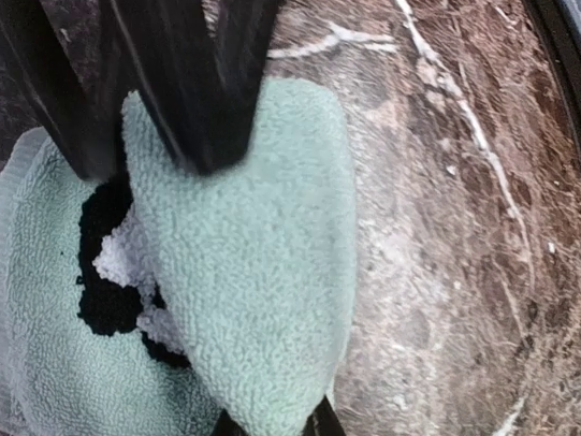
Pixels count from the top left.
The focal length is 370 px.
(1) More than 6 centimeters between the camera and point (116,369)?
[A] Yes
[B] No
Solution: [A]
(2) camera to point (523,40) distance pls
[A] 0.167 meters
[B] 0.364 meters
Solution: [A]
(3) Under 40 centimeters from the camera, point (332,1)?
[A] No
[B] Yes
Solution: [B]
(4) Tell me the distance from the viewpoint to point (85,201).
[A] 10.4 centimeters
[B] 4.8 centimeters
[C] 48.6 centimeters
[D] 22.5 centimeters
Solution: [A]
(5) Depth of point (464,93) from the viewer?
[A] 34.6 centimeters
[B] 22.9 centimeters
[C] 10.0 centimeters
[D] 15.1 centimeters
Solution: [D]
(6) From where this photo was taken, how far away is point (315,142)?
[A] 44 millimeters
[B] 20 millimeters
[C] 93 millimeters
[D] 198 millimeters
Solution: [C]
